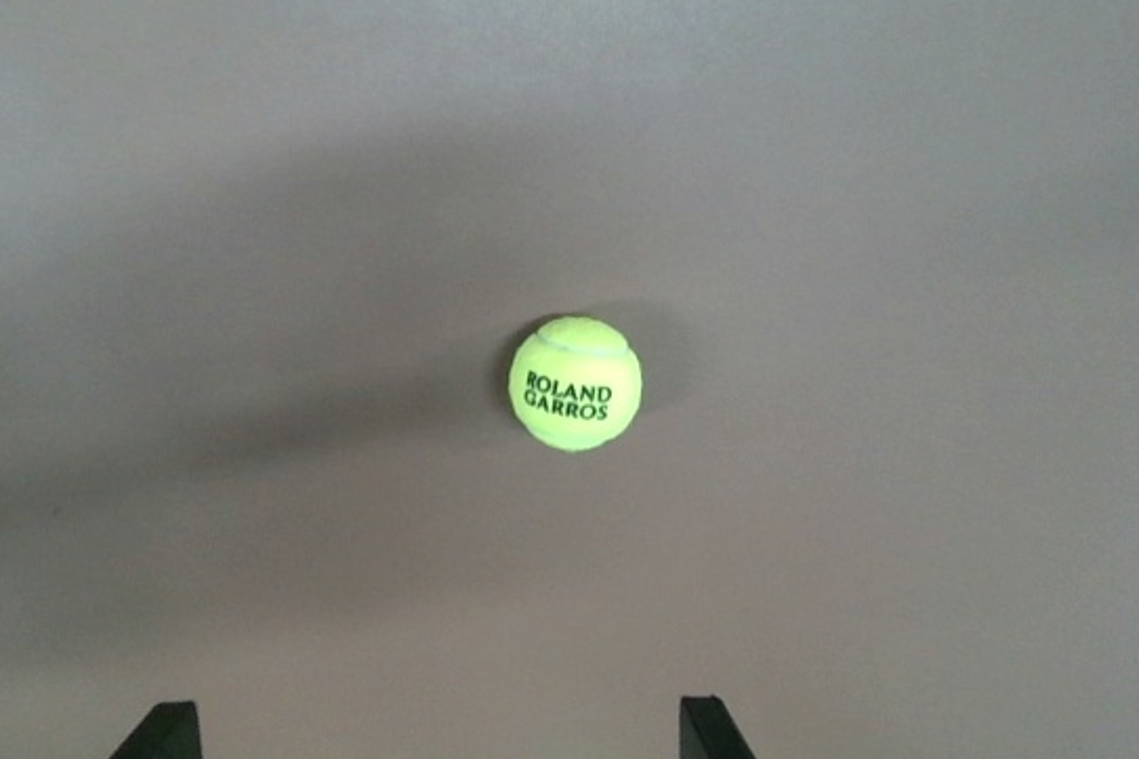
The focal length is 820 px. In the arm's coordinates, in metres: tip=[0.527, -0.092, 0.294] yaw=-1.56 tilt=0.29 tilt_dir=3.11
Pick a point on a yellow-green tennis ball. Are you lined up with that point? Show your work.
Yellow-green tennis ball: at (576, 381)
Spot straight below the gripper: (474, 308)
Error right in the image ≈ 0.050 m
Error up in the image ≈ -0.022 m
Image right, in the arm's axes = (cos(yaw), sin(yaw)) = (cos(-1.56), sin(-1.56)) = (0.011, -1.000)
Image up, in the arm's axes = (-sin(yaw), cos(yaw)) = (1.000, 0.011)
Move = error right × image right + error up × image up = 0.050 × (0.011, -1.000) + (-0.022) × (1.000, 0.011) = (-0.021, -0.050) m
Goal = tip + move = (0.527, -0.092) + (-0.021, -0.050) = (0.506, -0.142) m
Length of the move = √((-0.021)² + (-0.050)²) = 0.054 m
Lined up (within 0.02 m)? 0.054 ≥ 0.02, so no
